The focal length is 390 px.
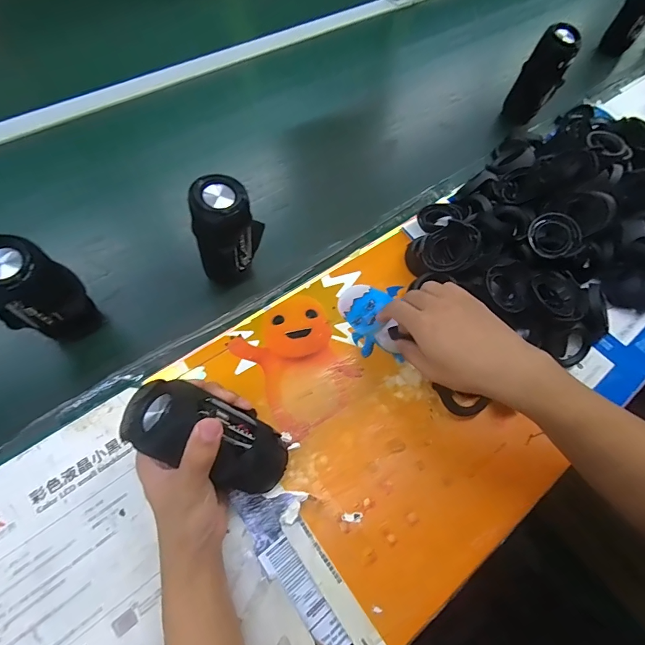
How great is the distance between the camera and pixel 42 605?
355mm

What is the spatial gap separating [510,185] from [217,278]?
45.5 cm

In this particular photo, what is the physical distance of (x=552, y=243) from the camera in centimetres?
51.3

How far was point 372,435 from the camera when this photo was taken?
0.445m

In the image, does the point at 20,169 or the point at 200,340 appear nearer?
the point at 200,340

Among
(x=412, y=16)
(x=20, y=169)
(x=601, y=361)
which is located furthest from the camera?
(x=20, y=169)

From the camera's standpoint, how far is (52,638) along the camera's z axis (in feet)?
1.135

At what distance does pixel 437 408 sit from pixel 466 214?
0.926 feet

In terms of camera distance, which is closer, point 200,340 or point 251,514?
point 251,514

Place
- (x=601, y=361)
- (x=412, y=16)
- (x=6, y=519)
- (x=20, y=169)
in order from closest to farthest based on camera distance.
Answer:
(x=6, y=519) → (x=601, y=361) → (x=412, y=16) → (x=20, y=169)

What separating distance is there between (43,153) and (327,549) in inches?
59.32

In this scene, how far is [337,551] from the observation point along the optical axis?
0.386 metres

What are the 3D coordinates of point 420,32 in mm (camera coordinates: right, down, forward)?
(285, -845, 1123)

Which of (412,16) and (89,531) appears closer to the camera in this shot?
(89,531)

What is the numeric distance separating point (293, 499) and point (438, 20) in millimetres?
1280

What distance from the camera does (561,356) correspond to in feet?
1.629

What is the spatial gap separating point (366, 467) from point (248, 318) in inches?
9.18

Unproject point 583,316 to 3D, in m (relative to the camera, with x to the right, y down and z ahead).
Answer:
(0.319, -0.008, 0.472)

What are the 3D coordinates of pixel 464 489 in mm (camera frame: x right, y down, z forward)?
(157, 184, 426)

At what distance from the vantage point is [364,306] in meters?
0.524

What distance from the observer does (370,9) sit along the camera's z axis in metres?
1.007

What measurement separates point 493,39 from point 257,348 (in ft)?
3.727

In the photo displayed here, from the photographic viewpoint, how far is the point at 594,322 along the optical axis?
0.481 metres
